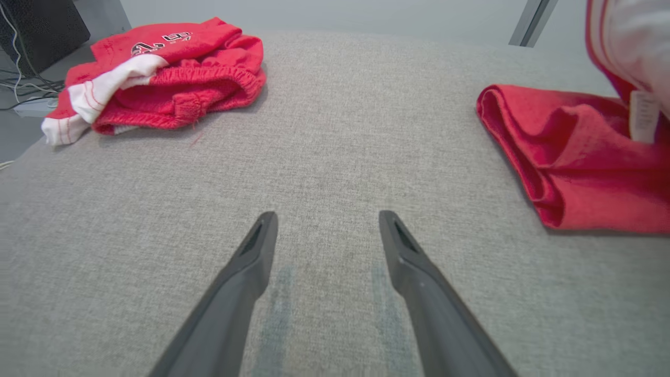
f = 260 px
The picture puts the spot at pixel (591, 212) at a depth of 12.9 cm.
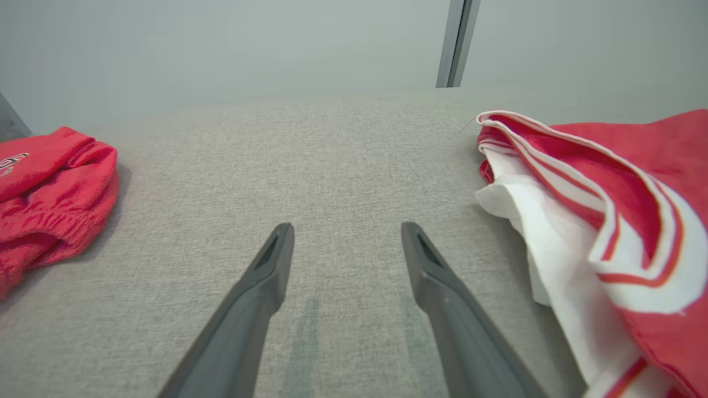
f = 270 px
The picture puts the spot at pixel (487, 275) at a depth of 14.3 cm.
